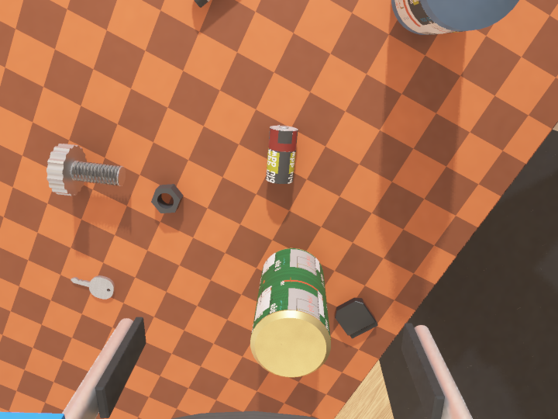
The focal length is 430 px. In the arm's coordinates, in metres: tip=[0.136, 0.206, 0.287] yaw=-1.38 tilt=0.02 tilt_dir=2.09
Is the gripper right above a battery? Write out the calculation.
Battery: pixel (281, 154)
Where the gripper would land: (290, 146)
Error right in the picture ≈ -0.007 m
Error up in the picture ≈ -0.007 m
Picture right, in the arm's axes = (cos(yaw), sin(yaw)) = (cos(-1.38), sin(-1.38)) = (0.190, -0.982)
Picture up, in the arm's axes = (-sin(yaw), cos(yaw)) = (0.982, 0.190)
Move = error right × picture right + error up × picture up = -0.007 × (0.190, -0.982) + (-0.007) × (0.982, 0.190) = (-0.008, 0.006) m
New position = tip + move = (0.136, 0.206) + (-0.008, 0.006) = (0.128, 0.212) m
Distance to move = √((-0.008)² + 0.006²) = 0.010 m
Lined up (within 0.02 m)? 0.010 < 0.02, so yes
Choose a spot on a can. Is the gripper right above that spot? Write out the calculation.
Can: pixel (291, 315)
Where the gripper would land: (290, 146)
Error right in the picture ≈ 0.005 m
Error up in the picture ≈ -0.113 m
Picture right, in the arm's axes = (cos(yaw), sin(yaw)) = (cos(-1.38), sin(-1.38)) = (0.190, -0.982)
Picture up, in the arm's axes = (-sin(yaw), cos(yaw)) = (0.982, 0.190)
Move = error right × picture right + error up × picture up = 0.005 × (0.190, -0.982) + (-0.113) × (0.982, 0.190) = (-0.110, -0.026) m
New position = tip + move = (0.136, 0.206) + (-0.110, -0.026) = (0.026, 0.180) m
Distance to move = √((-0.110)² + (-0.026)²) = 0.113 m
Lined up (within 0.02 m)? 0.113 ≥ 0.02, so no
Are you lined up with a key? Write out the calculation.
Key: pixel (98, 286)
Where the gripper would land: (290, 146)
Error right in the picture ≈ -0.210 m
Error up in the picture ≈ -0.162 m
Picture right, in the arm's axes = (cos(yaw), sin(yaw)) = (cos(-1.38), sin(-1.38)) = (0.190, -0.982)
Picture up, in the arm's axes = (-sin(yaw), cos(yaw)) = (0.982, 0.190)
Move = error right × picture right + error up × picture up = -0.210 × (0.190, -0.982) + (-0.162) × (0.982, 0.190) = (-0.199, 0.175) m
New position = tip + move = (0.136, 0.206) + (-0.199, 0.175) = (-0.063, 0.381) m
Distance to move = √((-0.199)² + 0.175²) = 0.265 m
Lined up (within 0.02 m)? 0.265 ≥ 0.02, so no
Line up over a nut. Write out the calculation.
Nut: pixel (161, 203)
Where the gripper would land: (290, 146)
Error right in the picture ≈ -0.128 m
Error up in the picture ≈ -0.063 m
Picture right, in the arm's axes = (cos(yaw), sin(yaw)) = (cos(-1.38), sin(-1.38)) = (0.190, -0.982)
Picture up, in the arm's axes = (-sin(yaw), cos(yaw)) = (0.982, 0.190)
Move = error right × picture right + error up × picture up = -0.128 × (0.190, -0.982) + (-0.063) × (0.982, 0.190) = (-0.086, 0.114) m
New position = tip + move = (0.136, 0.206) + (-0.086, 0.114) = (0.050, 0.320) m
Distance to move = √((-0.086)² + 0.114²) = 0.143 m
Already lined up (within 0.02 m)? 0.143 ≥ 0.02, so no
